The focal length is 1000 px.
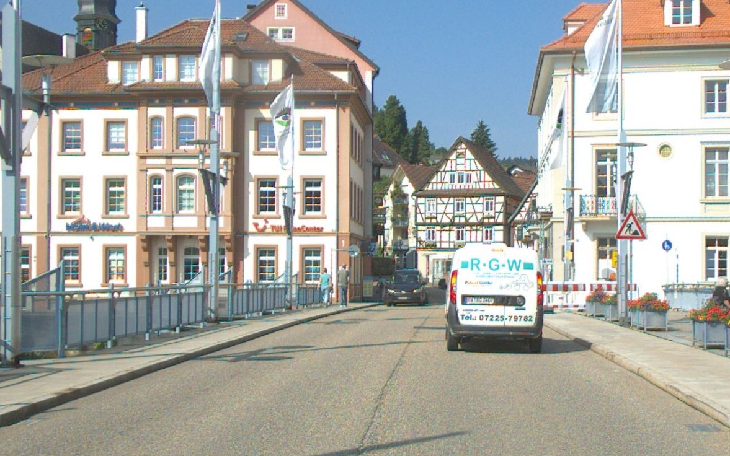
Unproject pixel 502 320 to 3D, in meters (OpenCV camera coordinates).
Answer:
(2.42, 1.54, 17.51)

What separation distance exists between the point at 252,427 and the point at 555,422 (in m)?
2.95

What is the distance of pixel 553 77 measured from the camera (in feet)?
141

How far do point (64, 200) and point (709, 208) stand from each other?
33.8 metres

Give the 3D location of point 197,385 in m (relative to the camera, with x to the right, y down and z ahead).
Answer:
(-2.15, 1.94, 13.11)

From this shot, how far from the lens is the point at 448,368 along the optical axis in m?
14.9

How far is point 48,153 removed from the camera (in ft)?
182

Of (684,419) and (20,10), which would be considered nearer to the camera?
(684,419)

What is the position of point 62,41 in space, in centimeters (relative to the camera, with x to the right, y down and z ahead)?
(-1764, -1042, 6091)

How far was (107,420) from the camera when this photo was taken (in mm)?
10207

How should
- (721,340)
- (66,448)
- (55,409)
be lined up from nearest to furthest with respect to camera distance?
1. (66,448)
2. (55,409)
3. (721,340)

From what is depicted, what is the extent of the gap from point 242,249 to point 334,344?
3454cm

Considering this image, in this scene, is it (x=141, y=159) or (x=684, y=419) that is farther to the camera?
(x=141, y=159)

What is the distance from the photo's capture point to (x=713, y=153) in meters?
41.3

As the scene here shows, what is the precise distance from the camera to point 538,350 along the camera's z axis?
18030 mm

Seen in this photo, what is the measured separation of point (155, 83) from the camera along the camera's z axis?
54.2 meters

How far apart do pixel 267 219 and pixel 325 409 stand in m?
43.4

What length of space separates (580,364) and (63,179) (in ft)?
146

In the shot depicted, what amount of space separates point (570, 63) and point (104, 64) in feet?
92.5

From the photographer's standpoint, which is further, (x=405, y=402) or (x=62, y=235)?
(x=62, y=235)

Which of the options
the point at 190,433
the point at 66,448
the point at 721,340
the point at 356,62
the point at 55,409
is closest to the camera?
the point at 66,448

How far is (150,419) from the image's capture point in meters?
10.1

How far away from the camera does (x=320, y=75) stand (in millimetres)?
54923
